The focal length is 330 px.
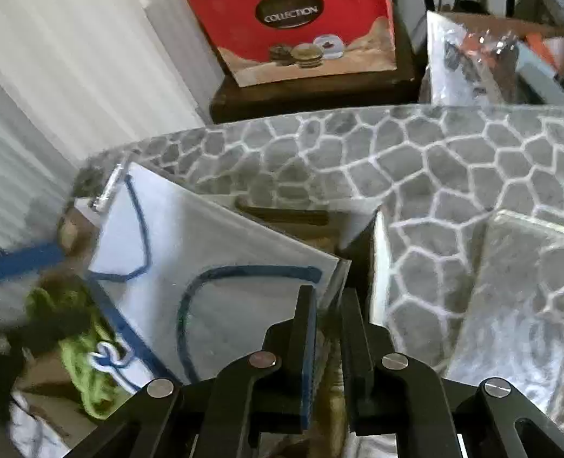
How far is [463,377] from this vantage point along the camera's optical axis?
0.491 ft

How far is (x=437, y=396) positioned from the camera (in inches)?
2.43

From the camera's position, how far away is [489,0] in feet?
2.13

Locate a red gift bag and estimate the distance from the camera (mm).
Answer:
(302, 7), 455 mm

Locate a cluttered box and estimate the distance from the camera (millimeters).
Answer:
(496,61), 435 millimeters

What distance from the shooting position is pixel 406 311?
18.0 centimetres

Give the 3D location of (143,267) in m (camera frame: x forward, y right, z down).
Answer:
(0.187, -0.084, 0.023)

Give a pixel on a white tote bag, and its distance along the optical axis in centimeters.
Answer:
[204, 261], 16.8 centimeters

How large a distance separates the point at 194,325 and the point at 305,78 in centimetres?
56.6

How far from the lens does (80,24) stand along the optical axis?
0.35 m

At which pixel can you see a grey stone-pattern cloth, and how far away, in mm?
[485,159], 203 mm

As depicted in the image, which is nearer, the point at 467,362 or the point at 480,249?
the point at 467,362

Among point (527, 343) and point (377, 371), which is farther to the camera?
point (527, 343)

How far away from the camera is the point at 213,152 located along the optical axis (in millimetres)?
301

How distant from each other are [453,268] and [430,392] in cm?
13.7

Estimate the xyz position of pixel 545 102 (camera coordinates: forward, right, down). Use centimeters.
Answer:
(35.7, 39.1, -18.8)

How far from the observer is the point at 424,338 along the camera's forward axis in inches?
6.63

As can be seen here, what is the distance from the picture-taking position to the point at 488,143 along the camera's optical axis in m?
0.21

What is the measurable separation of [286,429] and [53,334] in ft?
0.40

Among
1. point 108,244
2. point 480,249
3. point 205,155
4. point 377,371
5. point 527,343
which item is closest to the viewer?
point 377,371

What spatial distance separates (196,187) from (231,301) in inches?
6.36

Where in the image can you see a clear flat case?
(523, 277)
